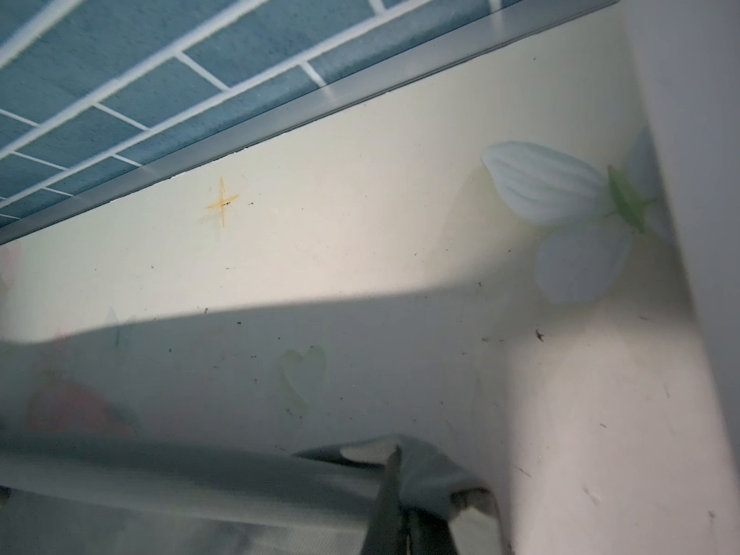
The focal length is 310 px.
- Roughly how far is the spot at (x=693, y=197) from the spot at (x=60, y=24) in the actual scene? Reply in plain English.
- The spot at (x=693, y=197) and the spot at (x=60, y=24) sit about 0.330 m from each other.
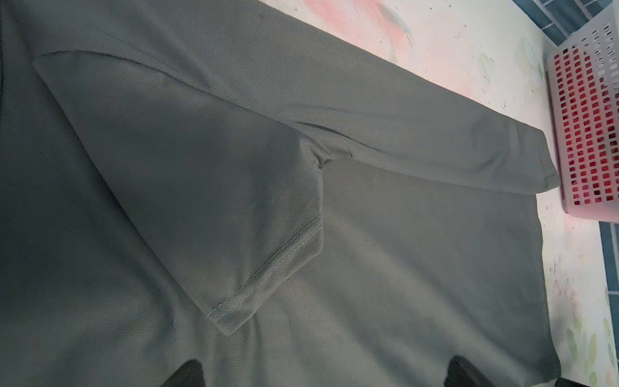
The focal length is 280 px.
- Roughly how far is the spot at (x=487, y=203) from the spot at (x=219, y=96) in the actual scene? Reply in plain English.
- The spot at (x=487, y=203) and the spot at (x=219, y=96) sit about 0.345 m from each other.
